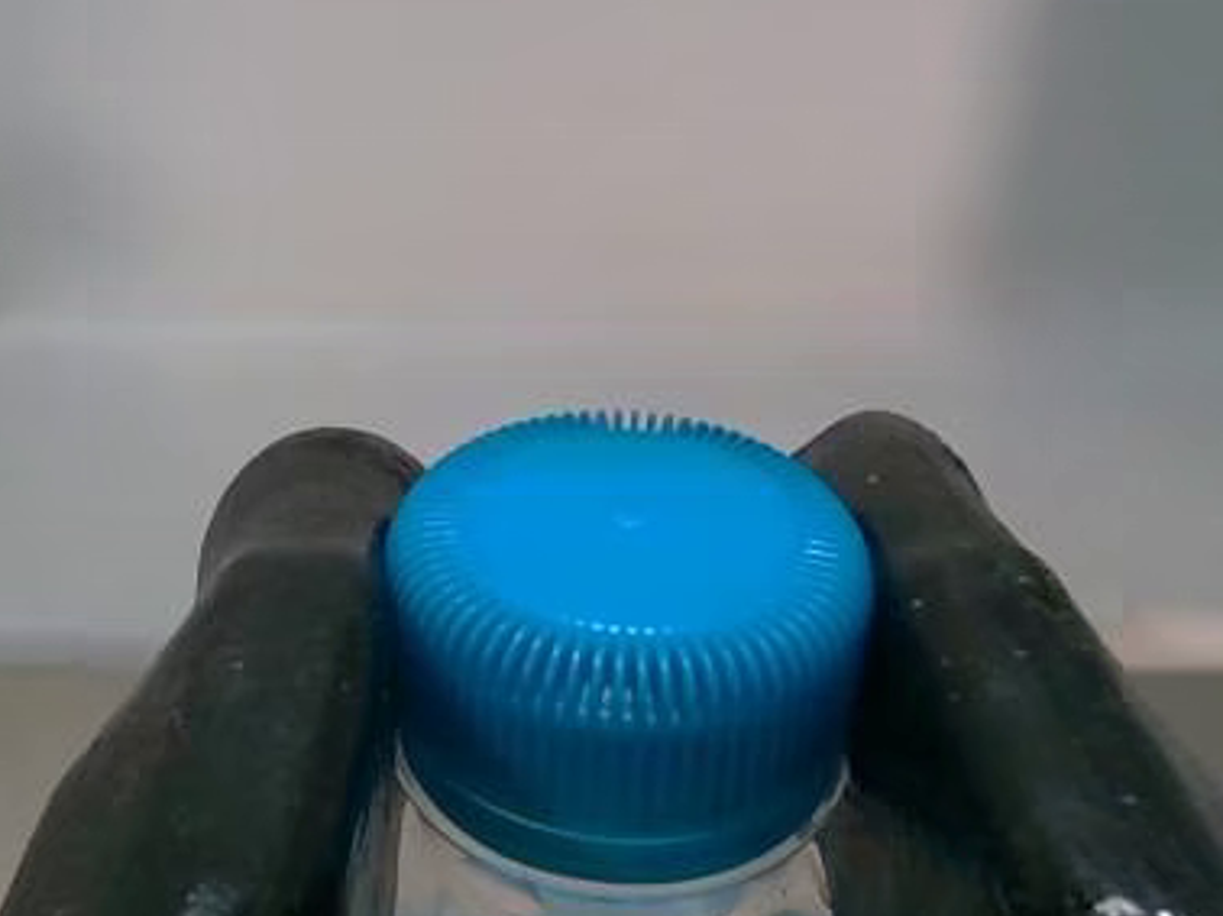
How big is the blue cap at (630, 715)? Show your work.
Actual size ~ 2.9 cm
Endpoints: (630, 415), (630, 878)
Size in the image = 878 - 415 = 463 px
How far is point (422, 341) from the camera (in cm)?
19.3
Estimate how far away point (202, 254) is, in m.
0.192
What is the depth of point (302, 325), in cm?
19.6
